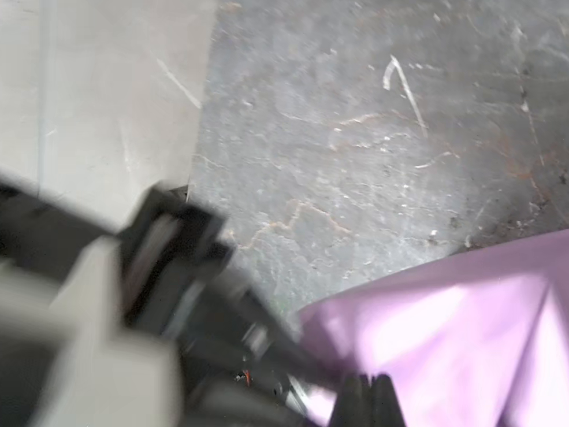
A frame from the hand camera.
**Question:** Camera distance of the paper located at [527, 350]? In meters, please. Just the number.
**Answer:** 0.105

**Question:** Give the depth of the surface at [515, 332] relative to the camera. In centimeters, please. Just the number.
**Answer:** 10.6

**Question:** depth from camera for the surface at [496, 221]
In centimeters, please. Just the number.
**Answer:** 23.5

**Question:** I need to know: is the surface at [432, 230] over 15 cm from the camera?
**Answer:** yes

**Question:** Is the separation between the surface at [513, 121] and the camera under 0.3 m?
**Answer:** yes

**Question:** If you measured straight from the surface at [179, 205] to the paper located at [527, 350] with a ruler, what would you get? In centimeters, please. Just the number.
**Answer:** 12.6

